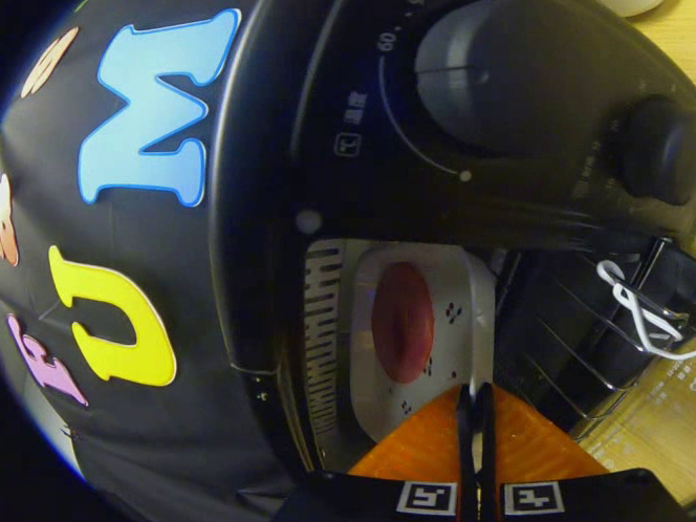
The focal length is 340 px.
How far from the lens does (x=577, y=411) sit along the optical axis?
0.135 m

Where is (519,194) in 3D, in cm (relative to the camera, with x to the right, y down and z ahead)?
(3.9, -1.8, 7.0)

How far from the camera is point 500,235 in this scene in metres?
0.077

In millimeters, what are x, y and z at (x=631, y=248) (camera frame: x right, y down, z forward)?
(105, -5, 94)

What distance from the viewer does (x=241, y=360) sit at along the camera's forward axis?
91mm

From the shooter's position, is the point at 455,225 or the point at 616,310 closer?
the point at 455,225

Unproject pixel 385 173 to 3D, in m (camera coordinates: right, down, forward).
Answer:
(0.007, -0.020, 0.066)

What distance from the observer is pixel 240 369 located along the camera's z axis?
0.093 metres

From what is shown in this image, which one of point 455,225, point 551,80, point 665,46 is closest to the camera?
point 551,80

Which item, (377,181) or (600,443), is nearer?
(377,181)

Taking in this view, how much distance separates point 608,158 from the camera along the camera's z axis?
0.211 feet

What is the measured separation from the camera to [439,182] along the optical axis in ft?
0.223

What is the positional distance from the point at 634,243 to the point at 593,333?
0.240 ft

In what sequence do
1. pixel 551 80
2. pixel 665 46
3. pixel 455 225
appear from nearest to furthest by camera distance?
pixel 551 80, pixel 455 225, pixel 665 46

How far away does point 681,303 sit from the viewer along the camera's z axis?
0.085 metres

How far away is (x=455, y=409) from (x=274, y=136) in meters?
0.121

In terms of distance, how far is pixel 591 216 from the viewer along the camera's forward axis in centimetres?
7.7

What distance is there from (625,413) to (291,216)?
0.675 ft

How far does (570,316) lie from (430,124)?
159mm

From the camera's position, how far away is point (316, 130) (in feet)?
0.199

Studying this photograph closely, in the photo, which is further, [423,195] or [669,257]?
[669,257]

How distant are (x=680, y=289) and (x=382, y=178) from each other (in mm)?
130

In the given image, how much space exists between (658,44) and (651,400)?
26.8cm
